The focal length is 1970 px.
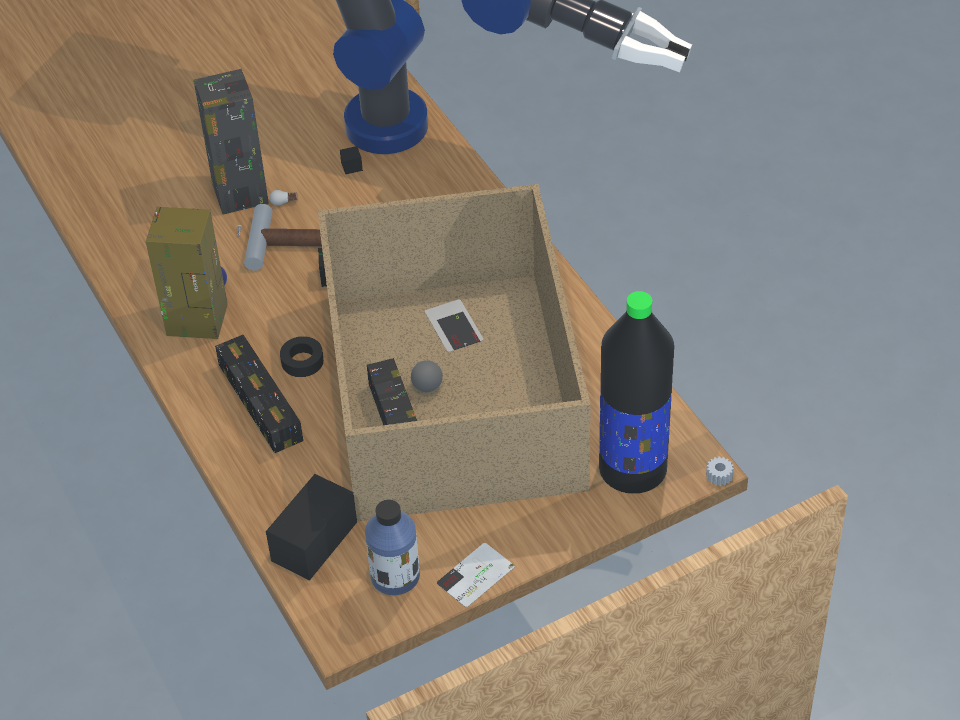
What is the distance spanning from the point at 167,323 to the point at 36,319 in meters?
1.05

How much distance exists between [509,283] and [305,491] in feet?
1.61

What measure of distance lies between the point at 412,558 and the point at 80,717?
953mm

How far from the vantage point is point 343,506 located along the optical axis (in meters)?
2.45

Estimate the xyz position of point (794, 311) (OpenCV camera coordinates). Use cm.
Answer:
(58.1, -9.0, 363.8)

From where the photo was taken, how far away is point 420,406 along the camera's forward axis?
2627mm

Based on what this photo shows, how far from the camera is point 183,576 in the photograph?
3279mm

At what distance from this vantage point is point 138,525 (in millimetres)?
3354

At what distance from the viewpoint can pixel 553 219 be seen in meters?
3.82

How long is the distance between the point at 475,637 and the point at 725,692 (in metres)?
0.75

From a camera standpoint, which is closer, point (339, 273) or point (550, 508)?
point (550, 508)

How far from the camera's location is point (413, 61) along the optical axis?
415.8cm

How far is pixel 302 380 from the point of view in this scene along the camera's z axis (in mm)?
2669

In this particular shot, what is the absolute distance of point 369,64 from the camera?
9.351 feet

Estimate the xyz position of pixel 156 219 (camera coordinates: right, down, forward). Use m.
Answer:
(-0.431, -0.187, 2.623)

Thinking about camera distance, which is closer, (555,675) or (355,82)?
(555,675)

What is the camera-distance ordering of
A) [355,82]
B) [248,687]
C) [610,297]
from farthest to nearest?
1. [610,297]
2. [248,687]
3. [355,82]
